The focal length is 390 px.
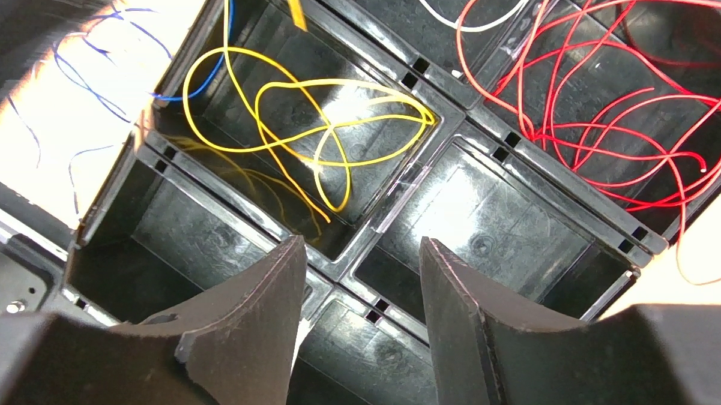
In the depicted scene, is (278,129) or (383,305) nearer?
(383,305)

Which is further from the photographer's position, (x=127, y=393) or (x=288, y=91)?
(x=288, y=91)

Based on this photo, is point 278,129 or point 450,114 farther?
point 278,129

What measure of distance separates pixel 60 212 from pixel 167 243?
9.8cm

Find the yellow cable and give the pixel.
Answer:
(317, 131)

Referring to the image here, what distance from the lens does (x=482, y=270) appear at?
0.994 ft

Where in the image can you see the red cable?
(597, 104)

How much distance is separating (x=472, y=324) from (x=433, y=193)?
0.224 meters

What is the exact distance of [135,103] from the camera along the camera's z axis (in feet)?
0.986

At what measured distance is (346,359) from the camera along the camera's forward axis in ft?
1.080

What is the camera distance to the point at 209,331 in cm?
6.2

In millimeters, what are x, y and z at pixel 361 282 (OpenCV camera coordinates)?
(1, 48, 231)

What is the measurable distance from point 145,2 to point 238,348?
30.6 cm

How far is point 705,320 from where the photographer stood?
0.033 meters

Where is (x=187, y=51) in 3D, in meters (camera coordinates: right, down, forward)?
(-0.112, -0.098, 0.249)

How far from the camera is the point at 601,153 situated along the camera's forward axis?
264 millimetres

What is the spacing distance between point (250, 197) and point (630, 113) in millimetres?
262

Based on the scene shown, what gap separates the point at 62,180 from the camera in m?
0.319

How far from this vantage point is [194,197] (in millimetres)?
225
